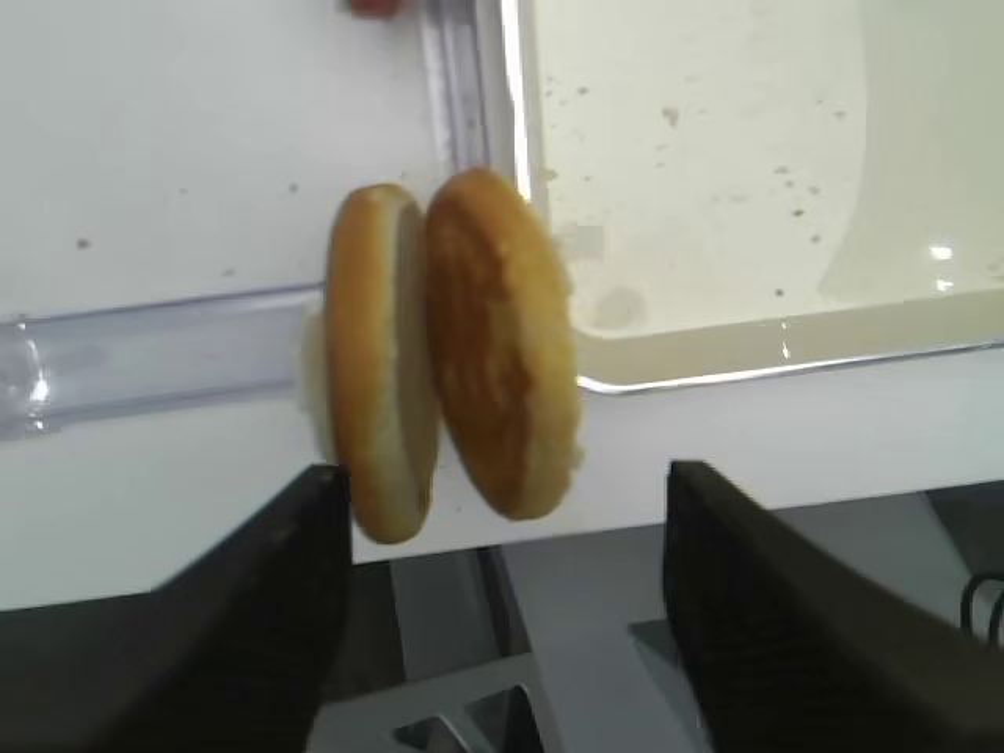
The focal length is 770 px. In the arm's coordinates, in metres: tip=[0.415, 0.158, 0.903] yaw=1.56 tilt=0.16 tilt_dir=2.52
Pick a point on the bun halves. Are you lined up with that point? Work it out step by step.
Bun halves: pixel (447, 353)
Where the gripper would land: (480, 393)
Offset right in the image ≈ -0.006 m
Offset up in the image ≈ 0.003 m
Image right, in the arm's axes = (cos(yaw), sin(yaw)) = (cos(1.56), sin(1.56)) = (0.011, 1.000)
Image up, in the arm's axes = (-sin(yaw), cos(yaw)) = (-1.000, 0.011)
Move = offset right * image right + offset up * image up = -0.006 * (0.011, 1.000) + 0.003 * (-1.000, 0.011) = (-0.003, -0.006) m
Goal = tip + move = (0.415, 0.158) + (-0.003, -0.006) = (0.412, 0.152) m
Length of the move = sqrt((-0.003)^2 + (-0.006)^2) = 0.007 m
Lined up (within 0.02 m)? 0.007 < 0.02, so yes
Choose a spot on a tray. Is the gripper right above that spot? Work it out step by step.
Tray: pixel (706, 336)
Where the gripper would land: (480, 393)
Offset right in the image ≈ 0.078 m
Offset up in the image ≈ -0.002 m
Image right, in the arm's axes = (cos(yaw), sin(yaw)) = (cos(1.56), sin(1.56)) = (0.011, 1.000)
Image up, in the arm's axes = (-sin(yaw), cos(yaw)) = (-1.000, 0.011)
Move = offset right * image right + offset up * image up = 0.078 * (0.011, 1.000) + (-0.002) * (-1.000, 0.011) = (0.003, 0.078) m
Goal = tip + move = (0.415, 0.158) + (0.003, 0.078) = (0.418, 0.236) m
Length of the move = sqrt(0.003^2 + 0.078^2) = 0.078 m
Lined up (within 0.02 m)? 0.078 >= 0.02, so no
